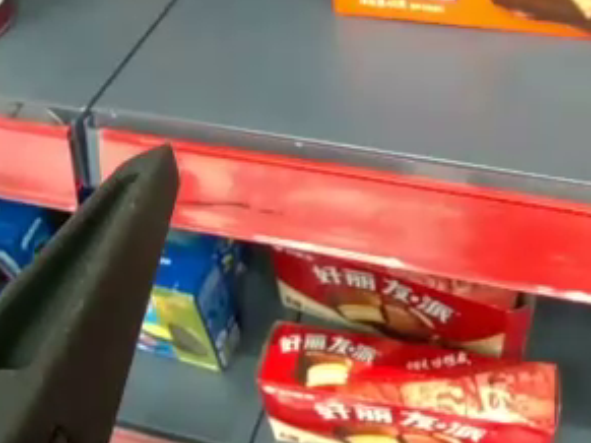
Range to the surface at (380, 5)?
32.7 cm

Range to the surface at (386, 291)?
61.7 cm

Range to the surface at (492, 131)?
27.5 cm

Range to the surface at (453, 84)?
29.8 cm

